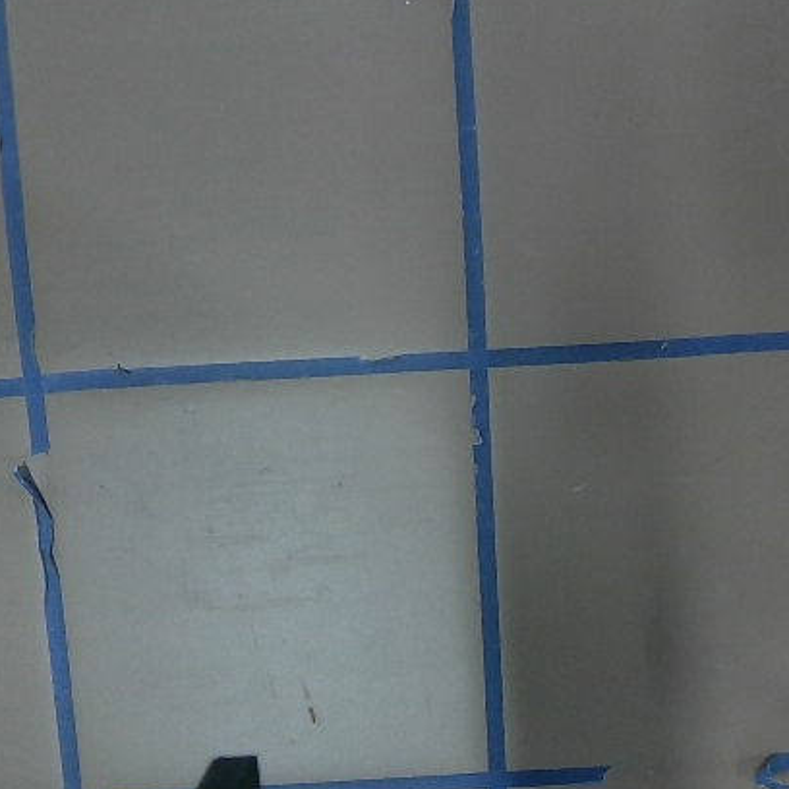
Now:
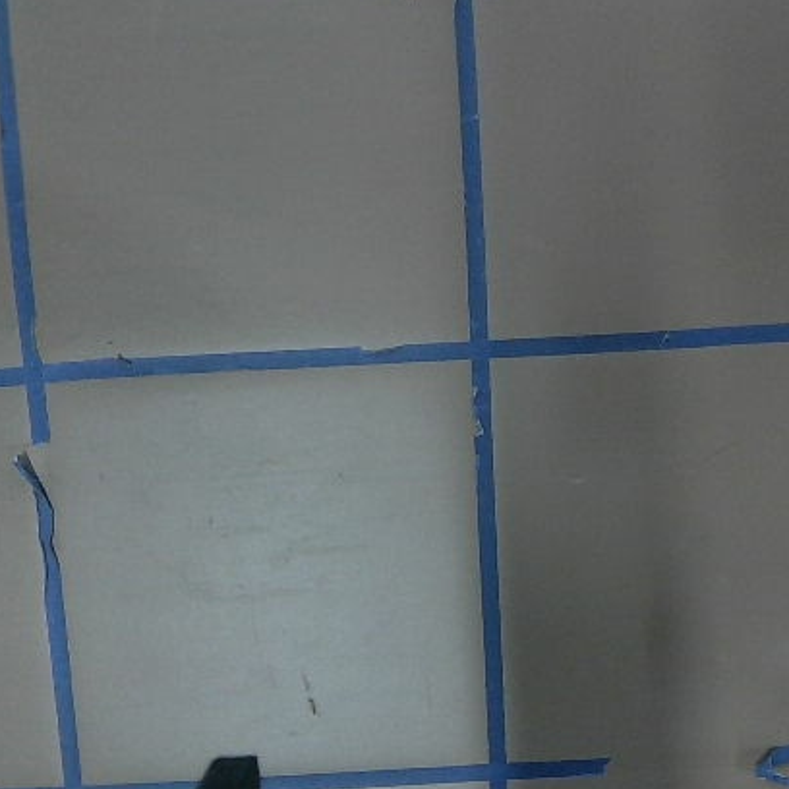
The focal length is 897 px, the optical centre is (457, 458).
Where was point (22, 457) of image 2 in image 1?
[21, 467]
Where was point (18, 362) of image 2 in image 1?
[17, 373]
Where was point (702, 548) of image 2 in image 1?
[701, 556]
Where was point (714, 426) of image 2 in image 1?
[712, 434]
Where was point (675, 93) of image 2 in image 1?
[672, 103]
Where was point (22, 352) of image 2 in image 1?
[21, 363]
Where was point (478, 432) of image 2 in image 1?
[477, 441]
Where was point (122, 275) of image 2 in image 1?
[121, 286]
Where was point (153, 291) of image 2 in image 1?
[152, 301]
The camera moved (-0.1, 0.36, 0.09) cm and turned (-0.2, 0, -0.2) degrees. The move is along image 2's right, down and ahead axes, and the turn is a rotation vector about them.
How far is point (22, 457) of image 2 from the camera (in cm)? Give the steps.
Match in image 1: (21, 467)
Lens distortion: small
With the camera's turn undone = (21, 467) rotated by (0.2, 0, 0.2) degrees = (21, 462)
Parallax in y = 462 - 457 = 5 px, too small to triangulate
Depth by eye ≈ 48.6 cm
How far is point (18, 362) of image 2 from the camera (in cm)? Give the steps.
Match in image 1: (17, 373)
Lens distortion: small
With the camera's turn undone = (17, 373) rotated by (0.2, 0, 0.2) degrees = (17, 368)
Parallax in y = 368 - 362 = 6 px, too small to triangulate
Depth by eye ≈ 48.1 cm
